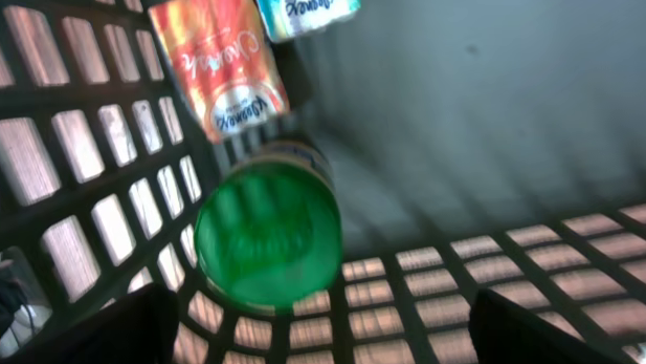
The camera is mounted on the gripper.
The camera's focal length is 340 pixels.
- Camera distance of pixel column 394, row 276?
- It's about 8.1 inches away.
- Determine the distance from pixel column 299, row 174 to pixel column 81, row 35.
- It's about 4.2 inches.
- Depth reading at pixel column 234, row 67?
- The depth is 7.0 inches.
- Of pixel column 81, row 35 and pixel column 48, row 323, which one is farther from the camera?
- Pixel column 81, row 35 is farther.
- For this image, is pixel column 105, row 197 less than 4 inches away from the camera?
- No.
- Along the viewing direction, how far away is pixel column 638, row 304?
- 6.1 inches or so.
